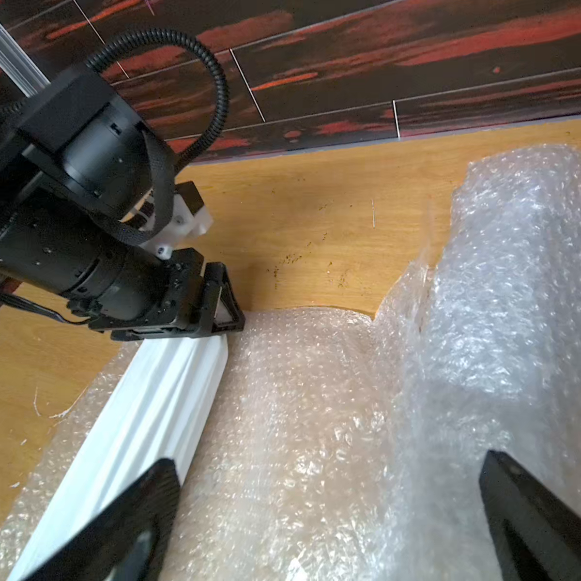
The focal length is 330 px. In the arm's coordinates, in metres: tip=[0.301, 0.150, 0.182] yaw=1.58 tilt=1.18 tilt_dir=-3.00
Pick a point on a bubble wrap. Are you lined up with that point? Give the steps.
Bubble wrap: at (300, 479)
Going straight down, the gripper lands at: (398, 537)
Offset right in the image ≈ -0.072 m
Offset up in the image ≈ 0.037 m
Image right, in the arm's axes = (cos(yaw), sin(yaw)) = (cos(1.58), sin(1.58)) = (-0.009, 1.000)
Image up, in the arm's axes = (-sin(yaw), cos(yaw)) = (-1.000, -0.009)
Move = offset right * image right + offset up * image up = -0.072 * (-0.009, 1.000) + 0.037 * (-1.000, -0.009) = (-0.036, -0.072) m
New position = tip + move = (0.301, 0.150) + (-0.036, -0.072) = (0.265, 0.078) m
Length of the move = sqrt((-0.036)^2 + (-0.072)^2) = 0.080 m
Lined up (within 0.02 m)? 0.080 >= 0.02, so no
